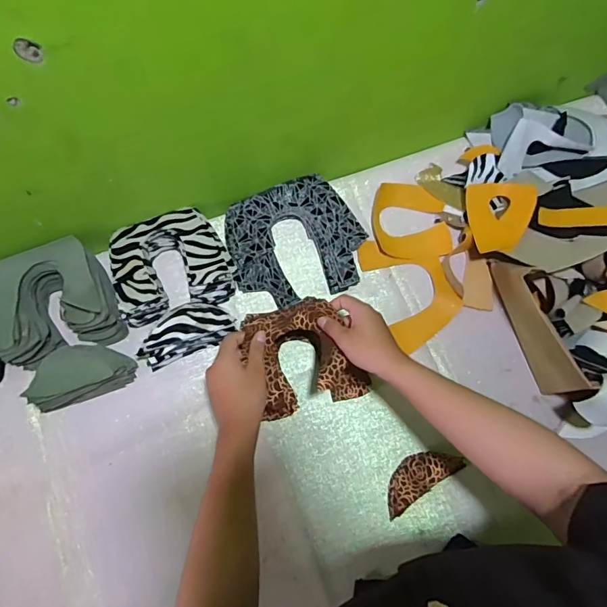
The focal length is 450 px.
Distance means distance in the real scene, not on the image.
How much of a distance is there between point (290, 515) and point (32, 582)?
0.32 meters

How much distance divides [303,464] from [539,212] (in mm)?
495

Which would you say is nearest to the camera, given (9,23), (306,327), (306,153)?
(9,23)

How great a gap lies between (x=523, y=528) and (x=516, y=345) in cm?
24.0

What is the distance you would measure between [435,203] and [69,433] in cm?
62.9

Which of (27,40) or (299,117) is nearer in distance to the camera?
(27,40)

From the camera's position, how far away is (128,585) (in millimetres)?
567

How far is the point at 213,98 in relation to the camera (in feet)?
1.69

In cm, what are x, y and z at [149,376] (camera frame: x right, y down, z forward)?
(-21.6, 10.2, 62.9)

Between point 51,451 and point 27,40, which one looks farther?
point 51,451

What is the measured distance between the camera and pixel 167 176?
0.58m

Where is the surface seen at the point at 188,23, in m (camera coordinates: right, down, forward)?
(-0.108, -0.264, 0.424)

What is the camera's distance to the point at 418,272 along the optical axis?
26.73 inches

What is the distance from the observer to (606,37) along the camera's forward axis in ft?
2.13

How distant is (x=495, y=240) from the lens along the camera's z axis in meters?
0.65

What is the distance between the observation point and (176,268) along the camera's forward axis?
27.50 inches

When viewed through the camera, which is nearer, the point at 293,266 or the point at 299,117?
the point at 299,117

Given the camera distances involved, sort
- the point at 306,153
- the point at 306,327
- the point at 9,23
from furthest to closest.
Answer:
the point at 306,153 > the point at 306,327 > the point at 9,23

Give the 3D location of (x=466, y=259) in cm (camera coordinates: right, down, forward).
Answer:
(24.9, -6.7, 68.9)

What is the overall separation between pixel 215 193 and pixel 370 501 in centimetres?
47.3

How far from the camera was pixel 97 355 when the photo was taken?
1.923 feet

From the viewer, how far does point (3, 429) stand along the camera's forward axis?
597 mm

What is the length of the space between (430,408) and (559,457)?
0.12 metres
